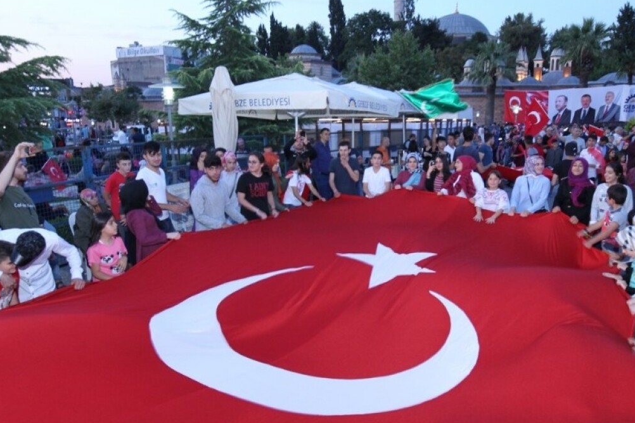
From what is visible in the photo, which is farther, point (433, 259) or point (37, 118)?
point (37, 118)

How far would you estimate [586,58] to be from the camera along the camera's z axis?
146 feet

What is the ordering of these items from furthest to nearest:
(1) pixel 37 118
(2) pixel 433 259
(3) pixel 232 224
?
(1) pixel 37 118, (3) pixel 232 224, (2) pixel 433 259

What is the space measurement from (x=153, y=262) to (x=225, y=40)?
55.2 feet

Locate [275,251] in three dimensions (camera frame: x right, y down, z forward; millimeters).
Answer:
(-475, 454, 5795)

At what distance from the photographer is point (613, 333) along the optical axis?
355 centimetres

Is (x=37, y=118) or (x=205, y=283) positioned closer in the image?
(x=205, y=283)

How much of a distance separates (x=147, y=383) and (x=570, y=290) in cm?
337

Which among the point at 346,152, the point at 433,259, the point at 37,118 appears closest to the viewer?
the point at 433,259

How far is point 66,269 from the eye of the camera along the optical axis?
765 cm

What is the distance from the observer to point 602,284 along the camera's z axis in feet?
14.6

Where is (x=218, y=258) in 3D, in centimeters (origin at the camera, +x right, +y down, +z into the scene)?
(-107, 51, 561)

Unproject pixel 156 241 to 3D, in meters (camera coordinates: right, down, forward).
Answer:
(-1.79, 0.34, 5.73)

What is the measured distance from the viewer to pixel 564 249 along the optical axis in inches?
235

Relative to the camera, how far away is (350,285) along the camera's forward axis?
491cm

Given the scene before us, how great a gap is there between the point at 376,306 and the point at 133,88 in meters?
64.4

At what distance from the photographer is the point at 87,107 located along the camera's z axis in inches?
2056

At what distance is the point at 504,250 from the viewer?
5.92 meters

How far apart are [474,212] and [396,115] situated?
6.06m

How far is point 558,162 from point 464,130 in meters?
2.29

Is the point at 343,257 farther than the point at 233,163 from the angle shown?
No

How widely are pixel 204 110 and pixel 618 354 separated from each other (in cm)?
931

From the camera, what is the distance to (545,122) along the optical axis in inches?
773
